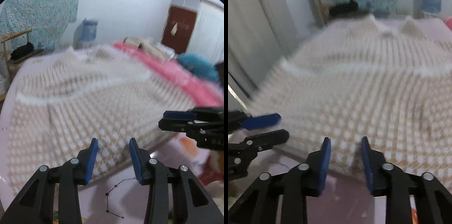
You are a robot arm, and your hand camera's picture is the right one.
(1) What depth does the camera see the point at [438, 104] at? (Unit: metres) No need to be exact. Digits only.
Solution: 0.15
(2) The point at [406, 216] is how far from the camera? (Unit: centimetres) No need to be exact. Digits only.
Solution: 4
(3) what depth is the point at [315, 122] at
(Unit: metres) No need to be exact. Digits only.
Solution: 0.17
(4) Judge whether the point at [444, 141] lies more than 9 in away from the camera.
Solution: No.
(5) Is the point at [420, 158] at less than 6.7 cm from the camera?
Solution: No.
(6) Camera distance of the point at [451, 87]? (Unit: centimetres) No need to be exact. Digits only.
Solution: 15
